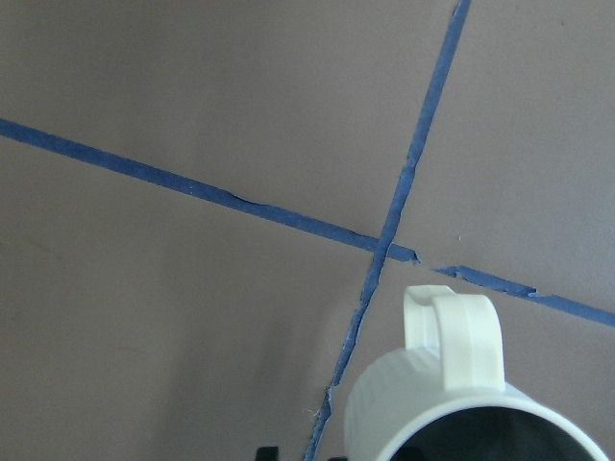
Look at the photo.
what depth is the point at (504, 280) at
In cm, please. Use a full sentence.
The camera sees the point at (504, 280) at a depth of 32.5 cm.

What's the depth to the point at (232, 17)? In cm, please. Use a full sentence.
Along the camera's viewing axis, the point at (232, 17) is 27.5 cm out.

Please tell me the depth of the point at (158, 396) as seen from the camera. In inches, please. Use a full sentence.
The point at (158, 396) has a depth from the camera of 11.7 in.

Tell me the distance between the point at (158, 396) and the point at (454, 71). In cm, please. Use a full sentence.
The real-world distance between the point at (158, 396) and the point at (454, 71) is approximately 29.4 cm.

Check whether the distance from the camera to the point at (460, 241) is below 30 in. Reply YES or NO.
YES

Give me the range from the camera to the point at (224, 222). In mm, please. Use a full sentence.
The point at (224, 222) has a depth from the camera of 290 mm.

